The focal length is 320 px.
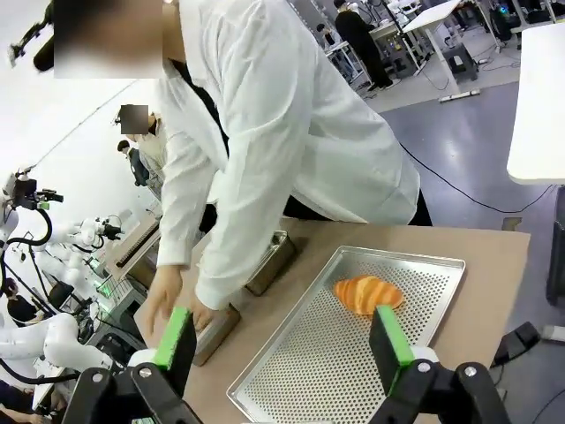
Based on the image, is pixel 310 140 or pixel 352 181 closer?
pixel 310 140

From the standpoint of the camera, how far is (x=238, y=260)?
21.30 inches

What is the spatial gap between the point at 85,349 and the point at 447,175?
2284 mm

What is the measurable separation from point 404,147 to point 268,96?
252.5 centimetres

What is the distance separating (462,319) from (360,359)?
6.70 inches

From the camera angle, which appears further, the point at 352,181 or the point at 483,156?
the point at 483,156

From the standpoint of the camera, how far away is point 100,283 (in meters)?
2.130

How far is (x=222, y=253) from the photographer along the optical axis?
53.7 centimetres

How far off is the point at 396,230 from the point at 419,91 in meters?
3.464

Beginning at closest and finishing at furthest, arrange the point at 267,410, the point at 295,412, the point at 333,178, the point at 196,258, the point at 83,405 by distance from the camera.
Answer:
the point at 83,405, the point at 295,412, the point at 267,410, the point at 333,178, the point at 196,258

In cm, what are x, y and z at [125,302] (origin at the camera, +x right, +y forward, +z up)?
(-100.3, 183.0, -54.3)

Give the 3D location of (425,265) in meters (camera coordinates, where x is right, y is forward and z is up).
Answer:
(0.253, 0.531, -0.086)

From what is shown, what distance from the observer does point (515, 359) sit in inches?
37.40

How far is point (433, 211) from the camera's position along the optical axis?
188.4 cm

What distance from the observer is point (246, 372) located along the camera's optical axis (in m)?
0.580

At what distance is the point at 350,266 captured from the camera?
655mm

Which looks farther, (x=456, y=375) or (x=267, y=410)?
(x=267, y=410)

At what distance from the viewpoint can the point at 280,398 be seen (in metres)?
0.492

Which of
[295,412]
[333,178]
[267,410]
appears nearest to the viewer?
[295,412]

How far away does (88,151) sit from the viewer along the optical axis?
3.415 metres

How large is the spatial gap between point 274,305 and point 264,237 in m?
0.235

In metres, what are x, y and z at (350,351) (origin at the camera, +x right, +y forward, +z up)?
(0.111, 0.491, -0.221)

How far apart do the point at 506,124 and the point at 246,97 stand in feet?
7.938
